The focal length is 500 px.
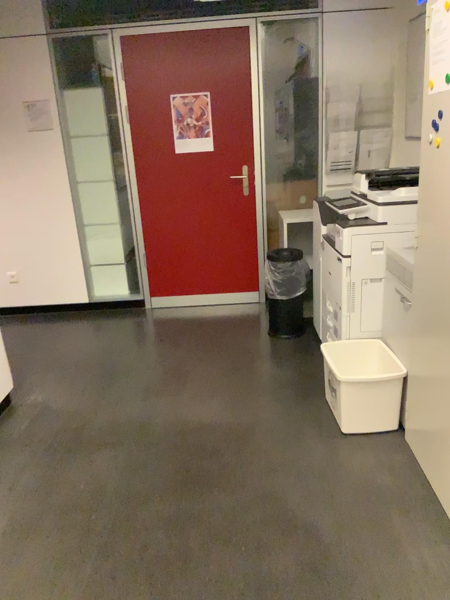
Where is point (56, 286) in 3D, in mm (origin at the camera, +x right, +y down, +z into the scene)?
(-1433, -64, 4285)

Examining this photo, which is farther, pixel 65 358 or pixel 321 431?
pixel 65 358

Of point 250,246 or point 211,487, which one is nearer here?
point 211,487

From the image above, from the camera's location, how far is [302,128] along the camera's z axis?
396 centimetres

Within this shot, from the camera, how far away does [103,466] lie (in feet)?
7.43

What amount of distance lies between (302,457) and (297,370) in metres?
0.85

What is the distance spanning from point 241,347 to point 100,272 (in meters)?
1.60

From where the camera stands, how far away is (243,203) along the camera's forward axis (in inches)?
158

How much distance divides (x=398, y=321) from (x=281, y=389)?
81 centimetres

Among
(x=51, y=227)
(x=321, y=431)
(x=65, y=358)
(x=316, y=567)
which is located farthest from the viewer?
(x=51, y=227)

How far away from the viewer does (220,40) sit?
144 inches

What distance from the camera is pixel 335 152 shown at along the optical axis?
3.78 m

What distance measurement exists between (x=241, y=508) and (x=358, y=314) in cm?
124

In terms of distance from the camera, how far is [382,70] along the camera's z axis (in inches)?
145

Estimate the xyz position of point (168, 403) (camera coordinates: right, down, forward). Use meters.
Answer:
(-0.31, 0.61, 2.77)

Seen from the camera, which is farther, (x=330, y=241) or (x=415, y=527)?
(x=330, y=241)

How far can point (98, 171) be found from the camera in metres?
4.09

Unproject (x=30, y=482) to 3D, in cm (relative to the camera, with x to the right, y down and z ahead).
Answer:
(-84, 83, 219)

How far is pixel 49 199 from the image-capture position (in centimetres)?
403

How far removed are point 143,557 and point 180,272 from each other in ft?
8.90

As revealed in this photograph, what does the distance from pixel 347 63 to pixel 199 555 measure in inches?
134

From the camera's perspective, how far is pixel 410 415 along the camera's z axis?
2.22 meters

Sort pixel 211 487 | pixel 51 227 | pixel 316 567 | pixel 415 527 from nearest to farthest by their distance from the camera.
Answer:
pixel 316 567
pixel 415 527
pixel 211 487
pixel 51 227
